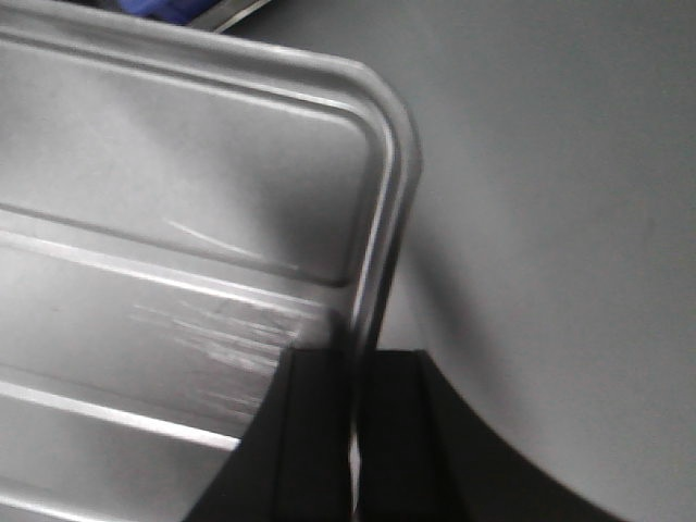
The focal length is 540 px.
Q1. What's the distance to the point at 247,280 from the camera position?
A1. Approximately 130 mm.

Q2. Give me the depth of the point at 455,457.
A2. Approximately 73 mm.

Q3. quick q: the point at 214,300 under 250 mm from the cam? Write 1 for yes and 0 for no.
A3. 1

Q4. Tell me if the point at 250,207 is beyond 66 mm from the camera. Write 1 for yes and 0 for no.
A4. 1

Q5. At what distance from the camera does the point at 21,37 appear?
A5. Approximately 120 mm.

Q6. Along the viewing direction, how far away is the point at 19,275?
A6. Approximately 131 mm.

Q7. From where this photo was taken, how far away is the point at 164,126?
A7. Approximately 119 mm.

